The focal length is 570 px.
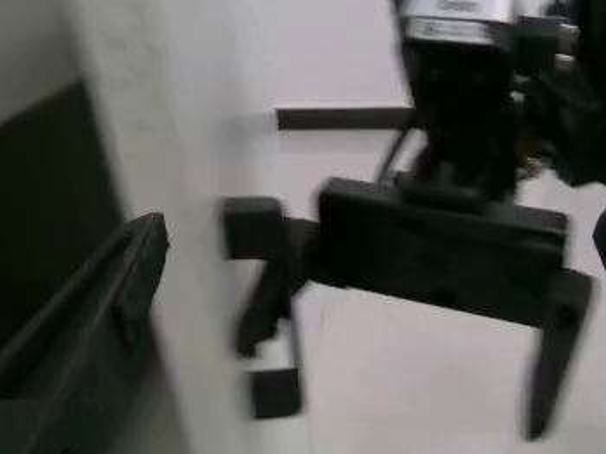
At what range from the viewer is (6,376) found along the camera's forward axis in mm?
83

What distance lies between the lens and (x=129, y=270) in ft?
0.353

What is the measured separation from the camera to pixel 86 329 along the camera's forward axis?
0.092 metres

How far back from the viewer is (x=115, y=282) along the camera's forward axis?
4.09 inches

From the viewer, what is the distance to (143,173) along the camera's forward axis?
17.4 cm

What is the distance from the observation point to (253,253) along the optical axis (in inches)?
8.47

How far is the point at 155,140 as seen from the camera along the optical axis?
170 mm

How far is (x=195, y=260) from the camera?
0.187 metres
